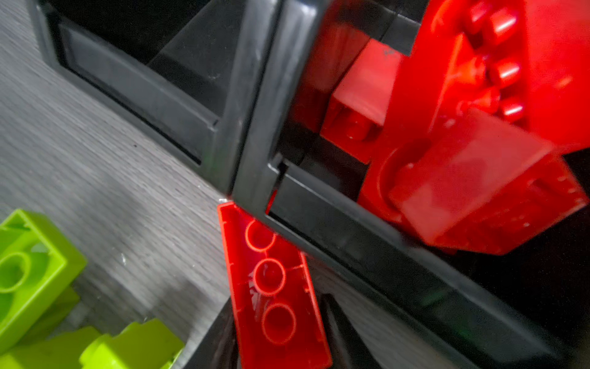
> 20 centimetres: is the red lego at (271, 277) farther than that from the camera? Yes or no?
no
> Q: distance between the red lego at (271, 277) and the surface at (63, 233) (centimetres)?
The vector from the red lego at (271, 277) to the surface at (63, 233) has a length of 11.7 centimetres.
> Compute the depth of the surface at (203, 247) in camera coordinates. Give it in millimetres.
The z-distance from the camera to the surface at (203, 247) is 109 millimetres.
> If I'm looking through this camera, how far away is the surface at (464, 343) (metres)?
The surface at (464, 343) is at a depth of 0.065 metres.
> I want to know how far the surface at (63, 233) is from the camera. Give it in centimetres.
The depth of the surface at (63, 233) is 11.2 centimetres.
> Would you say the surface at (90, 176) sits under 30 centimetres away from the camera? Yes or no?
yes
